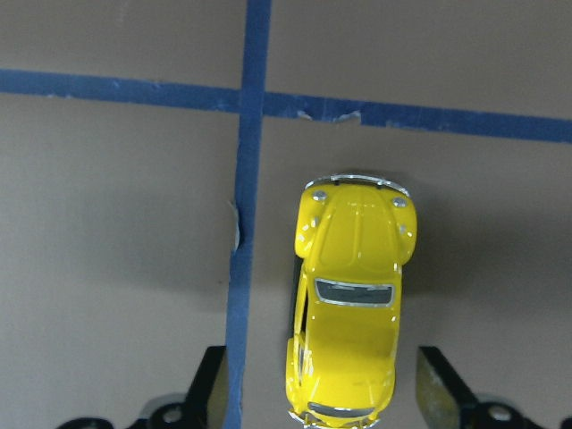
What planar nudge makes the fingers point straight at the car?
Right 0.014 meters / up 0.053 meters.

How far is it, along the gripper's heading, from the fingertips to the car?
0.006 meters.

